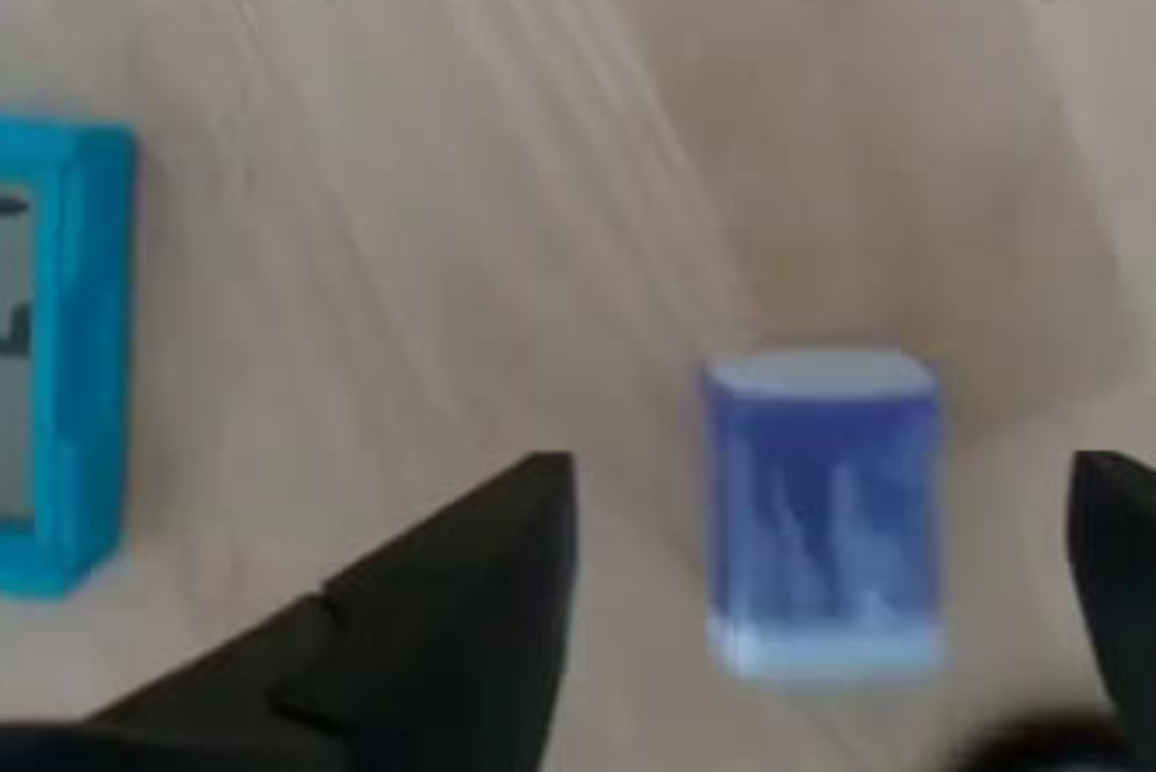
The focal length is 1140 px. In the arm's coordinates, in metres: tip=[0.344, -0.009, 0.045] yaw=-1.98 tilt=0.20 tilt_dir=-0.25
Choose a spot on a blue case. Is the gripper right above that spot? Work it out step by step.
Blue case: at (825, 413)
Spot straight below the gripper: (807, 436)
Error right in the image ~ 0.002 m
Error up in the image ~ 0.003 m
Image right, in the arm's axes = (cos(yaw), sin(yaw)) = (cos(-1.98), sin(-1.98)) = (-0.398, -0.917)
Image up, in the arm's axes = (-sin(yaw), cos(yaw)) = (0.917, -0.398)
Move = error right * image right + error up * image up = 0.002 * (-0.398, -0.917) + 0.003 * (0.917, -0.398) = (0.002, -0.003) m
Target = tip + move = (0.344, -0.009) + (0.002, -0.003) = (0.346, -0.012) m
Length of the move = sqrt(0.002**2 + (-0.003)**2) = 0.004 m
Lined up (within 0.02 m)? 0.004 < 0.02, so yes
